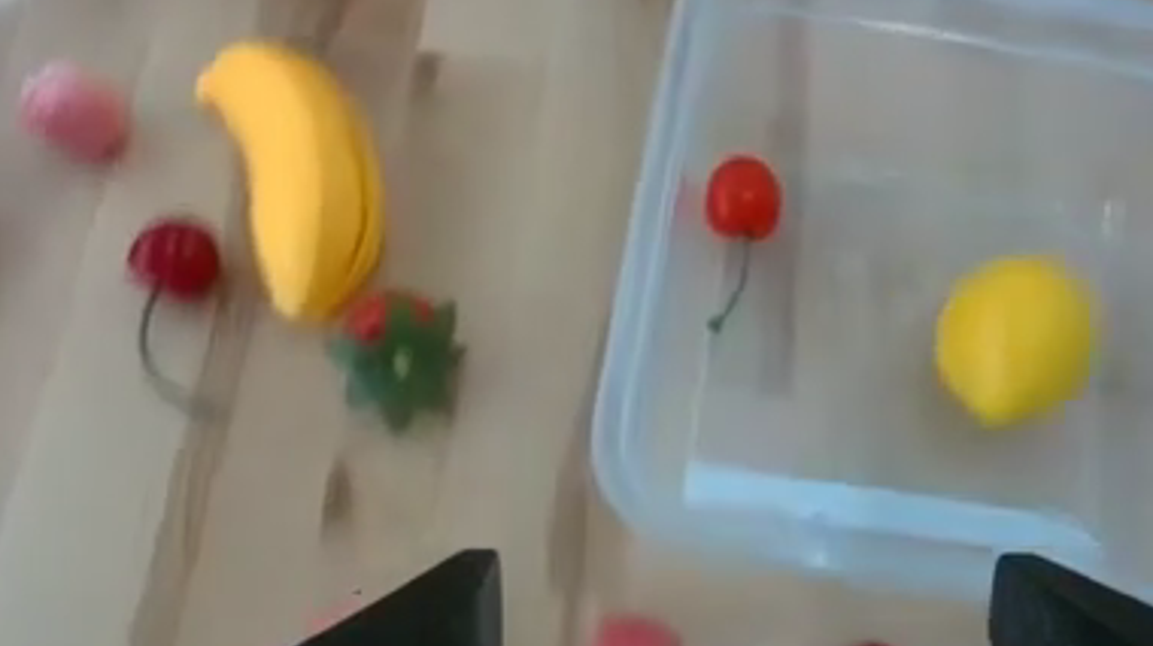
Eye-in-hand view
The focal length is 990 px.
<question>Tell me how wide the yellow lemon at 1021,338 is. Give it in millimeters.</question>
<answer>42 millimeters</answer>
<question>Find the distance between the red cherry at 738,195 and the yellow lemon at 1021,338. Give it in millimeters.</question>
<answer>90 millimeters</answer>
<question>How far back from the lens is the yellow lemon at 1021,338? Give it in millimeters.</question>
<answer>267 millimeters</answer>
